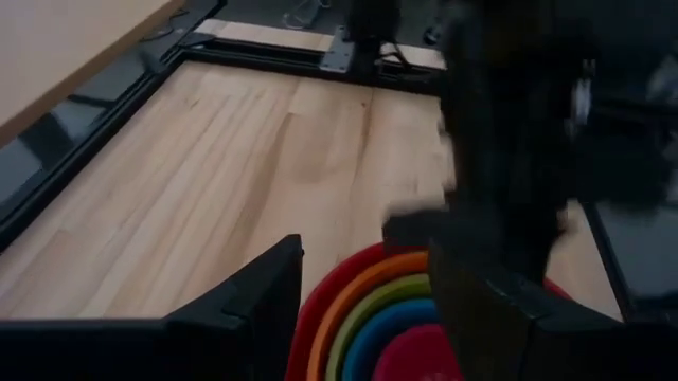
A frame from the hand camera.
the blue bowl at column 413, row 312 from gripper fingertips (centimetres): 21.2
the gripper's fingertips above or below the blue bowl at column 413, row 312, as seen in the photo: above
